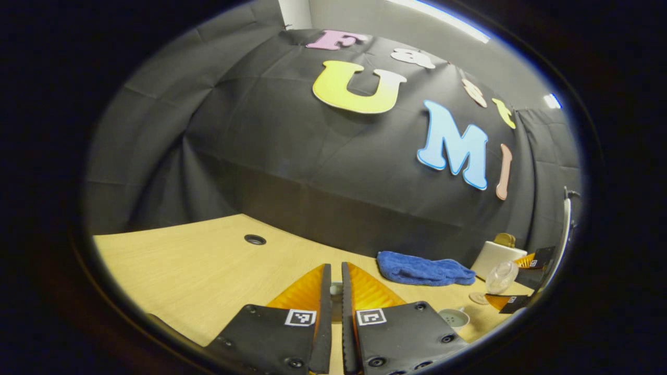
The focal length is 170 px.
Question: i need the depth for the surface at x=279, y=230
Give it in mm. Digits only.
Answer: 521

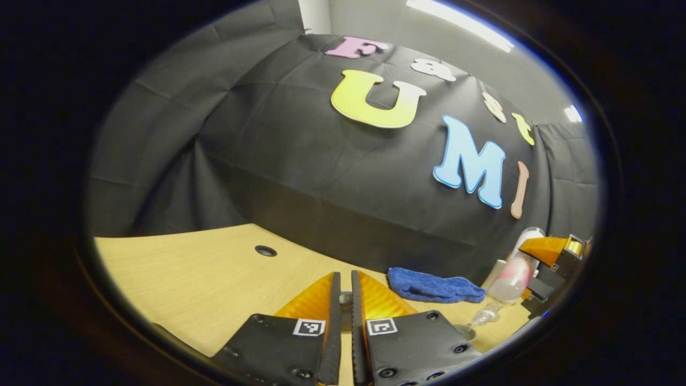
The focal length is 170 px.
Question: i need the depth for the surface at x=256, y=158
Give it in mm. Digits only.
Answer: 516

